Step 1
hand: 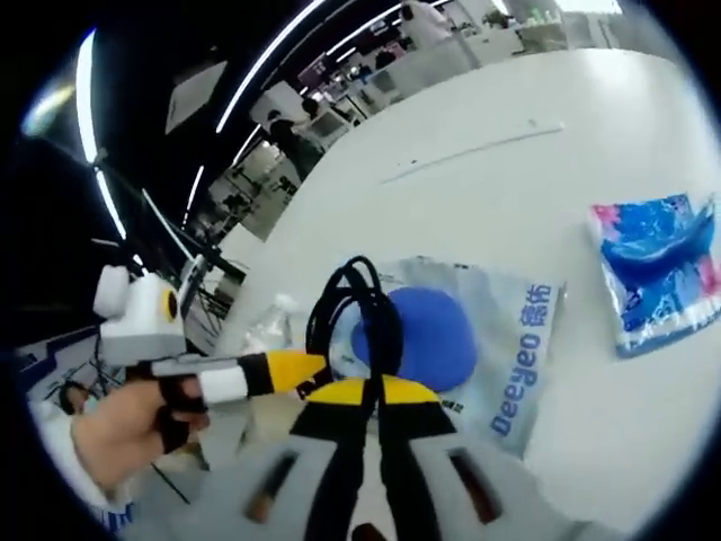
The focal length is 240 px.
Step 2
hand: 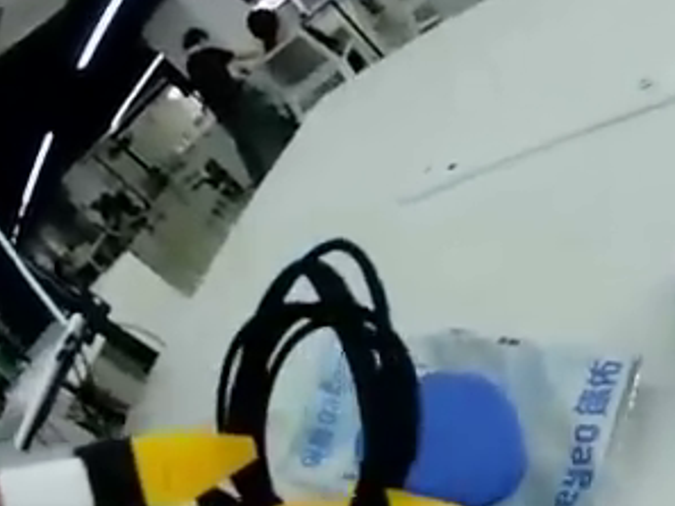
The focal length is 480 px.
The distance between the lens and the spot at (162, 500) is 13 cm.
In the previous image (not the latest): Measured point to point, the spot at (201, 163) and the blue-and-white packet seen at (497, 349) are 605 cm apart.
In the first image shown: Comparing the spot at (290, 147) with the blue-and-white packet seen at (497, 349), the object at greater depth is the spot at (290, 147).
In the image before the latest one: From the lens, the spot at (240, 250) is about 181 cm away.
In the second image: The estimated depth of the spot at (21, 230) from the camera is 493 cm.
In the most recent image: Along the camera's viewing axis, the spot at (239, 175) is 453 cm out.
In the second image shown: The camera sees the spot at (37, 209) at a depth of 500 cm.
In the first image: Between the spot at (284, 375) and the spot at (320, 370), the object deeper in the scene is the spot at (320, 370).
